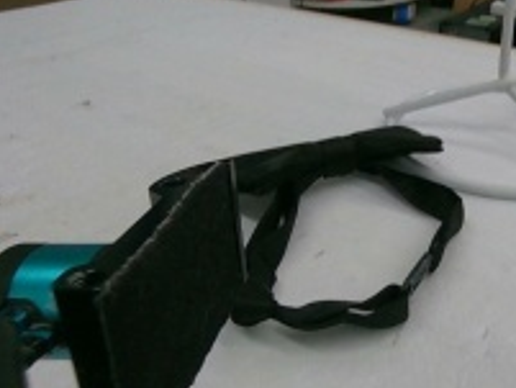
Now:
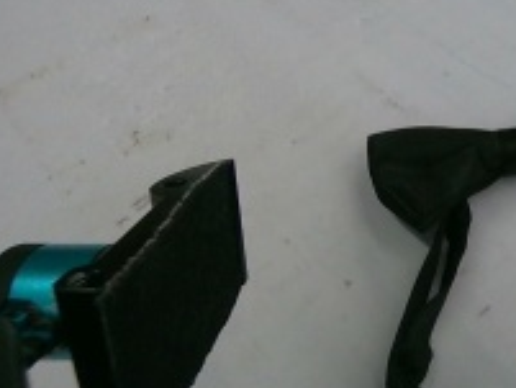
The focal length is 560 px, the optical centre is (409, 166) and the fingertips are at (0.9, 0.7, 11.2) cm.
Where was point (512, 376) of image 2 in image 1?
[345, 284]
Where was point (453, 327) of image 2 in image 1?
[294, 265]
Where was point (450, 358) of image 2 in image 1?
[293, 282]
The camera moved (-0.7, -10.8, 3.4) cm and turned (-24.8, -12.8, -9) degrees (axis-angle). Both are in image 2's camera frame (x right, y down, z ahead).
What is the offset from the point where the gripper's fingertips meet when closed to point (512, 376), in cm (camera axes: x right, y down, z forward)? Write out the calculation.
In image 1: (345, 284)
Lens distortion: small
With the camera's turn undone = (345, 284) rotated by (24.8, 12.8, 9) degrees = (474, 36)
Shift in y = 36 - 376 = -340 px
Pixels from centre = 36 - 166 = -130 px
Depth = (focal length · move down - pixels from centre · move ahead) / shift = (560 · (-10.8) - (-130) · 3.4) / (-340) = (-6048 - (-442)) / (-340) = -5606 / (-340) = 16.5 cm
Right of the camera = (x - centre x) · depth / focal length = (512 - 409) · 16.5 / 560 = 3.0 cm
Down from the camera = (y - centre y) · depth / focal length = (376 - 166) · 16.5 / 560 = 6.2 cm
From the fingertips = (right, down, depth) - fingertips = (3.0, 6.2, 16.5) - (0.9, 0.7, 11.2) = (2.1, 5.5, 5.3) cm
Between the fingers? no
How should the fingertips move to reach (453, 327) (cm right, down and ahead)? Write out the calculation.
In image 1: (294, 265)
Lens distortion: small
With the camera's turn undone = (294, 265) rotated by (24.8, 12.8, 9) degrees = (426, 9)
Shift in y = 9 - 327 = -318 px
Pixels from centre = 9 - 166 = -157 px
Depth = (focal length · move down - pixels from centre · move ahead) / shift = (560 · (-10.8) - (-157) · 3.4) / (-318) = (-6048 - (-533.8)) / (-318) = -5514.2 / (-318) = 17.3 cm
Right of the camera = (x - centre x) · depth / focal length = (453 - 409) · 17.3 / 560 = 1.4 cm
Down from the camera = (y - centre y) · depth / focal length = (327 - 166) · 17.3 / 560 = 5.0 cm
From the fingertips = (right, down, depth) - fingertips = (1.4, 5.0, 17.3) - (0.9, 0.7, 11.2) = (0.5, 4.3, 6.1) cm
Between the fingers? no
